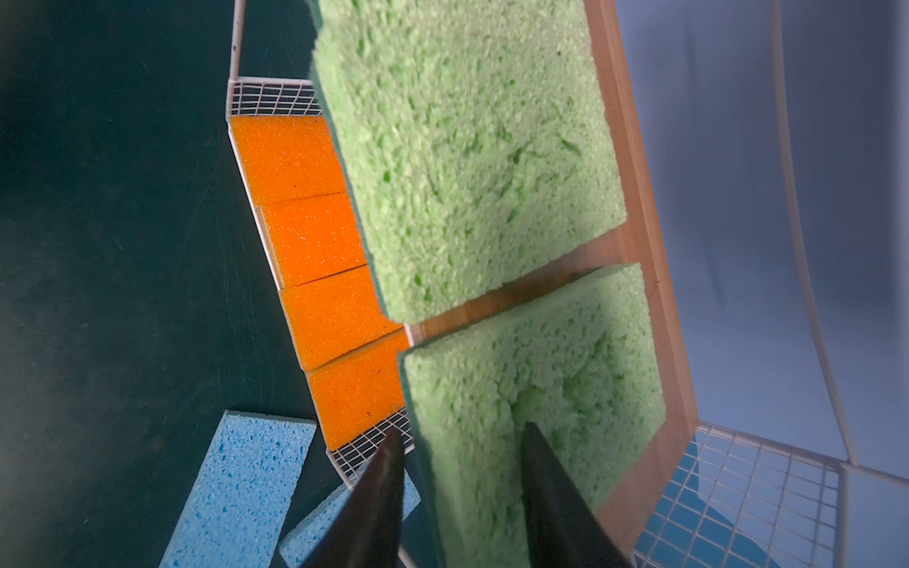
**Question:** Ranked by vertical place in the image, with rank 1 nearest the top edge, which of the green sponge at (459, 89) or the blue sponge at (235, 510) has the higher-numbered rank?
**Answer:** The blue sponge

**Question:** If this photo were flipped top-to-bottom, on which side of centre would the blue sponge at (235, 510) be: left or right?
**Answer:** Left

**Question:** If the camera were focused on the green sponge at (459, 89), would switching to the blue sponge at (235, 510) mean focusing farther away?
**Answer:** Yes

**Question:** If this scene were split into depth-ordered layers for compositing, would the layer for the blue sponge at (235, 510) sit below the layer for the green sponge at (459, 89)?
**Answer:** Yes

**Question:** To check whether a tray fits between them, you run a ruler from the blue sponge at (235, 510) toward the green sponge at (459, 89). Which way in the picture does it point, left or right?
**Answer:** Right

